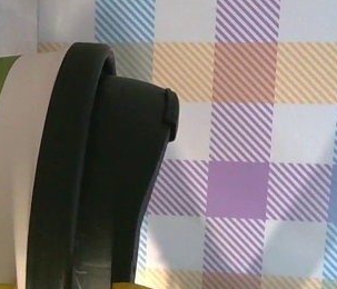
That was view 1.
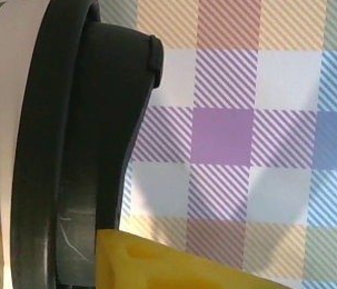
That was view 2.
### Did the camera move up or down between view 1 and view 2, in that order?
down

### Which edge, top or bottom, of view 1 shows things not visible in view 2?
top

